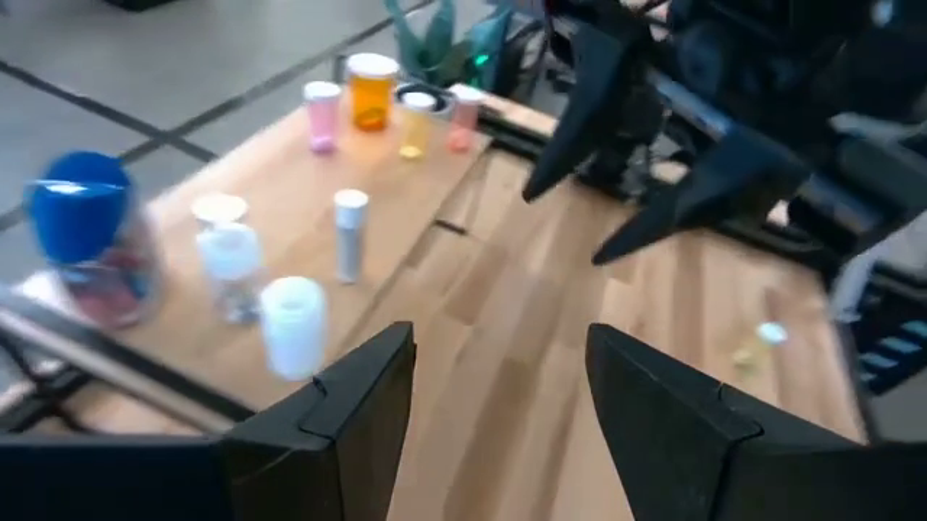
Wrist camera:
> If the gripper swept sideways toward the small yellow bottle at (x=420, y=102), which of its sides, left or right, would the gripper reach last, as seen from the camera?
Left
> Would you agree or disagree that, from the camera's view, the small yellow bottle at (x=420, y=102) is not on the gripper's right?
Agree
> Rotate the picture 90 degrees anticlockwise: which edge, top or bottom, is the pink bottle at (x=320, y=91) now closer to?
Bottom
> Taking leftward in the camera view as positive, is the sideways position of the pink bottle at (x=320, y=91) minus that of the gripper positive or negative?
Positive
